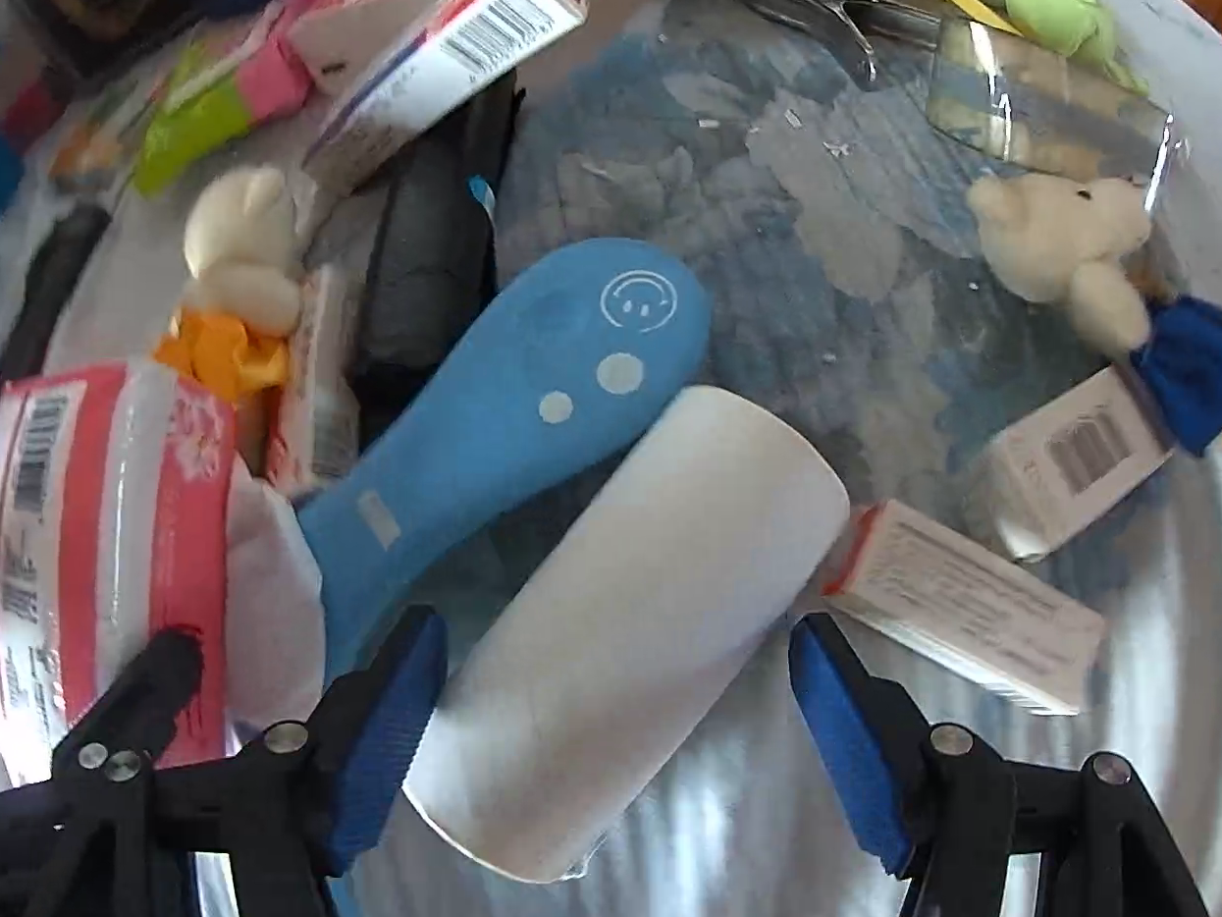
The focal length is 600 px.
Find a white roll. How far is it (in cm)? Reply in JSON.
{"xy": [650, 606], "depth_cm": 10.5}
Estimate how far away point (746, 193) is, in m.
0.181
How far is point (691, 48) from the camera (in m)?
0.213
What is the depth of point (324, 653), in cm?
12.7
